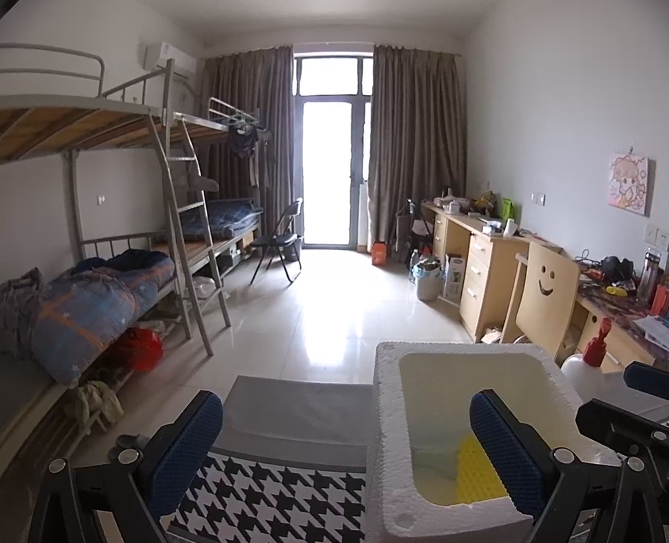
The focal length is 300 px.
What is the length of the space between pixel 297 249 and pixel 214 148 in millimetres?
1758

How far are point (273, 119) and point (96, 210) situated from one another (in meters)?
2.233

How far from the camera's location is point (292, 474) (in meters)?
0.277

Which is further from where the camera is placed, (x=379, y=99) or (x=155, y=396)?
(x=379, y=99)

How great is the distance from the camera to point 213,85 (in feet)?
10.190

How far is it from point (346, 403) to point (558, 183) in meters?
2.056

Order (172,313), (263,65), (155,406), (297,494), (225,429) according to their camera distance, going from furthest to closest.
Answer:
(263,65)
(172,313)
(155,406)
(225,429)
(297,494)

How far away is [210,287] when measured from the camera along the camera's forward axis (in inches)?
81.33

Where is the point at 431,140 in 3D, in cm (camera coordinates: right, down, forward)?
(114.1, -160.7, 323.3)

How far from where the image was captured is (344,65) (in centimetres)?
316.0

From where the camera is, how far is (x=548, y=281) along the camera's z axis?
973 millimetres

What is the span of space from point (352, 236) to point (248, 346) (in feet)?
7.739

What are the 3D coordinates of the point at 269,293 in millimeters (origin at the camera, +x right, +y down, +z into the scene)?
(-570, 190, 2576)

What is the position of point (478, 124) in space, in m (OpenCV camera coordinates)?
(1.576, -1.704, 2.798)

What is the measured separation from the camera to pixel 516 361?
9.20 inches

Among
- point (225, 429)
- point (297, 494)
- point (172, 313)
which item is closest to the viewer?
point (297, 494)

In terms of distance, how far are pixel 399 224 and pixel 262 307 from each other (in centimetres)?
169.0

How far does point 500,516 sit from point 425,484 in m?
0.135

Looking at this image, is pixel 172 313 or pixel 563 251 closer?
pixel 563 251

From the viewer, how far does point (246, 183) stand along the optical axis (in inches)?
135.73

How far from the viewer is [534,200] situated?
187.4cm

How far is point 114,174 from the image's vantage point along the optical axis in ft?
6.669

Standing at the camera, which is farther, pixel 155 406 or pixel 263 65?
pixel 263 65
